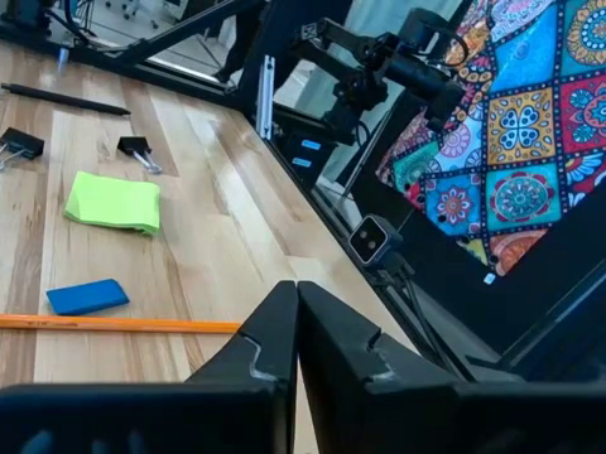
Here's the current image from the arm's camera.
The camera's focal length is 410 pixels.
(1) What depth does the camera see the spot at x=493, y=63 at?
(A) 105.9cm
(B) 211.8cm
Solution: B
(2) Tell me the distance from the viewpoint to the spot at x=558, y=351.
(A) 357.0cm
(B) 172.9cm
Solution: B
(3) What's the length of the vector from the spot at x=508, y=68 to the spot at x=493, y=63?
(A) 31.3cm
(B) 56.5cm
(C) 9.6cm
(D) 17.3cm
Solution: C
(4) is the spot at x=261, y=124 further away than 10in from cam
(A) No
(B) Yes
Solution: B
